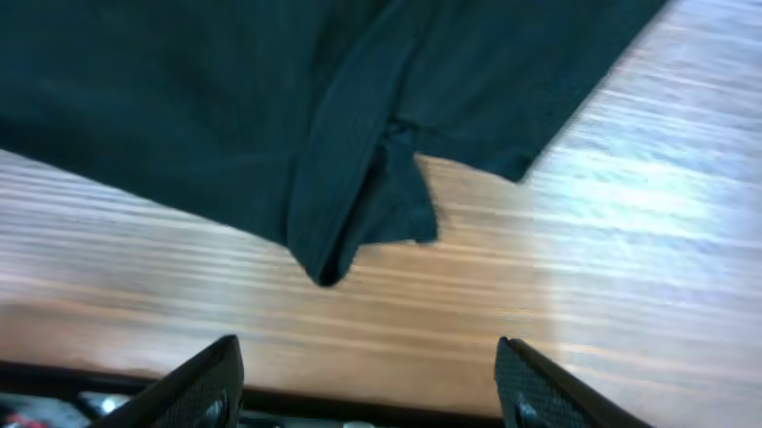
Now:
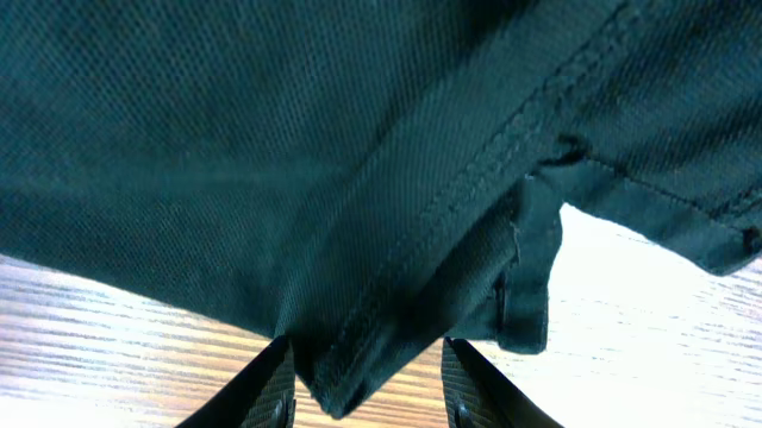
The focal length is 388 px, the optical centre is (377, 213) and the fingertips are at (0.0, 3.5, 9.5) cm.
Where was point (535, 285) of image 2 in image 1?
[420, 201]
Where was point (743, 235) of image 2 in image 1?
[515, 159]
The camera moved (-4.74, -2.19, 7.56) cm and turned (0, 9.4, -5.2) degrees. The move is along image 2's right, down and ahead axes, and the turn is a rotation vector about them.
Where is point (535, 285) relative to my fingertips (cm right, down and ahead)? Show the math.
Same point in image 1: (420, 201)
Lens distortion: small
Without the rotation = (420, 201) rotated by (0, -9.4, 5.2) degrees = (357, 202)
Shift in x = 357 − 535 = -178 px
Pixels from centre = 357 − 377 = -20 px
Depth = (focal length × move right − pixels from centre × move ahead) ÷ shift = (388 × (-4.74) − (-20) × 7.56) ÷ (-178) = (-1839.12 − (-151.2)) ÷ (-178) = -1687.92 ÷ (-178) = 9.5 cm
Right of the camera = (x − centre x) × depth ÷ focal length = (535 − 377) × 9.5 ÷ 388 = 3.9 cm
Down from the camera = (y − centre y) × depth ÷ focal length = (285 − 213) × 9.5 ÷ 388 = 1.8 cm
From the fingertips = (right, down, depth) − fingertips = (3.9, 1.8, 9.5) − (0.0, 3.5, 9.5) = (3.9, -1.7, 0.0) cm
Between the fingers? maybe
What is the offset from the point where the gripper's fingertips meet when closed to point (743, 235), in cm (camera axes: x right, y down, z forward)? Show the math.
Same point in image 1: (515, 159)
Lens distortion: small
Without the rotation = (515, 159) rotated by (0, -9.4, 5.2) degrees = (451, 171)
Shift in x = 451 − 743 = -292 px
Pixels from centre = 451 − 377 = 74 px
Depth = (focal length × move right − pixels from centre × move ahead) ÷ shift = (388 × (-4.74) − 74 × 7.56) ÷ (-292) = (-1839.12 − 559.44) ÷ (-292) = -2398.56 ÷ (-292) = 8.2 cm
Right of the camera = (x − centre x) × depth ÷ focal length = (743 − 377) × 8.2 ÷ 388 = 7.7 cm
Down from the camera = (y − centre y) × depth ÷ focal length = (235 − 213) × 8.2 ÷ 388 = 0.5 cm
From the fingertips = (right, down, depth) − fingertips = (7.7, 0.5, 8.2) − (0.0, 3.5, 9.5) = (7.7, -3.0, -1.3) cm
Between the fingers? no
